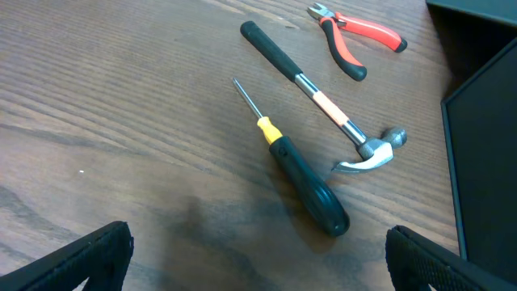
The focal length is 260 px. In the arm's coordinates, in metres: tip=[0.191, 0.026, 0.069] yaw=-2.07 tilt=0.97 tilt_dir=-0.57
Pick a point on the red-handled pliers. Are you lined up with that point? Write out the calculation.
Red-handled pliers: at (334, 21)
Spot straight below the gripper: (245, 260)
Gap right in the picture ≈ 0.086 m
Gap up in the picture ≈ 0.230 m
Picture right, in the arm's axes = (cos(yaw), sin(yaw)) = (cos(-2.07), sin(-2.07)) = (-0.479, -0.878)
Picture up, in the arm's axes = (-sin(yaw), cos(yaw)) = (0.878, -0.479)
Move = gap right × picture right + gap up × picture up = 0.086 × (-0.479, -0.878) + 0.230 × (0.878, -0.479) = (0.161, -0.186) m
Goal = tip + move = (0.191, 0.026) + (0.161, -0.186) = (0.352, -0.160) m
Distance to move = √(0.161² + (-0.186)²) = 0.246 m
Lined up (within 0.02 m)? 0.246 ≥ 0.02, so no
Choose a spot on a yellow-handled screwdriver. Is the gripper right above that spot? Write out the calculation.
Yellow-handled screwdriver: at (317, 195)
Spot straight below the gripper: (245, 260)
Gap right in the picture ≈ 0.044 m
Gap up in the picture ≈ 0.038 m
Picture right, in the arm's axes = (cos(yaw), sin(yaw)) = (cos(-2.07), sin(-2.07)) = (-0.479, -0.878)
Picture up, in the arm's axes = (-sin(yaw), cos(yaw)) = (0.878, -0.479)
Move = gap right × picture right + gap up × picture up = 0.044 × (-0.479, -0.878) + 0.038 × (0.878, -0.479) = (0.012, -0.057) m
Goal = tip + move = (0.191, 0.026) + (0.012, -0.057) = (0.203, -0.031) m
Distance to move = √(0.012² + (-0.057)²) = 0.058 m
Lined up (within 0.02 m)? 0.058 ≥ 0.02, so no
